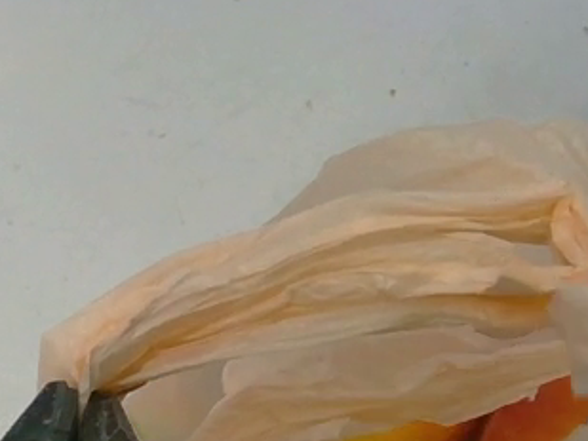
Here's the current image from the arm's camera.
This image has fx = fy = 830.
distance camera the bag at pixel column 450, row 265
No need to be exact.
approximately 6 inches
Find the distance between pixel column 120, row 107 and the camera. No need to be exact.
approximately 20 inches
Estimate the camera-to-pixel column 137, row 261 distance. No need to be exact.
approximately 18 inches
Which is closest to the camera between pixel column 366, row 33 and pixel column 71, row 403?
pixel column 71, row 403
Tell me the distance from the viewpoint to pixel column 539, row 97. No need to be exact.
approximately 19 inches
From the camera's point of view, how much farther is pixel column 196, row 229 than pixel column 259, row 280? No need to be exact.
approximately 12 inches
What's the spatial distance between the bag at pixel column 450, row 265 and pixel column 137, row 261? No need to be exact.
approximately 13 inches
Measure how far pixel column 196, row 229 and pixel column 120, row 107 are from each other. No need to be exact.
approximately 4 inches
